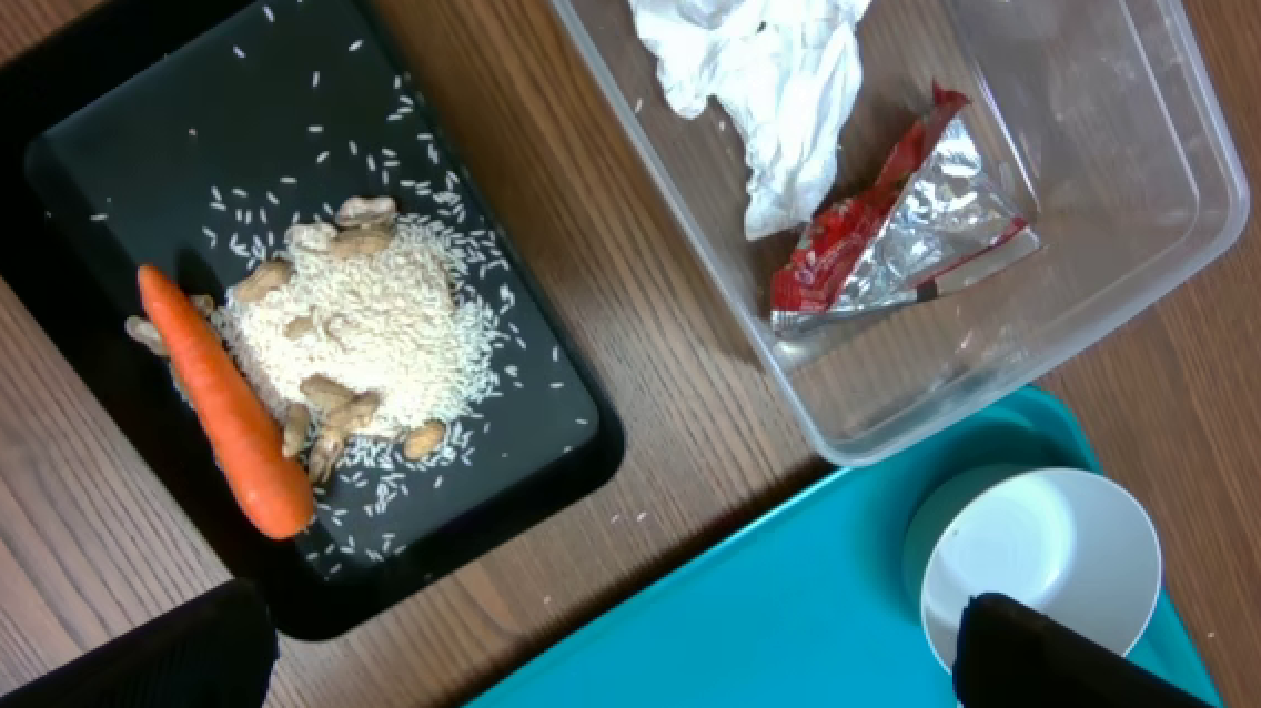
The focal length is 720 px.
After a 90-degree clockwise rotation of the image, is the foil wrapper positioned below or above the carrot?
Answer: below
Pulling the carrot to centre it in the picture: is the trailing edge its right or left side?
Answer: left
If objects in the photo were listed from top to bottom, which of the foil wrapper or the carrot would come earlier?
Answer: the foil wrapper
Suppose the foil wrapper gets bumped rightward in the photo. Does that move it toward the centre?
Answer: no
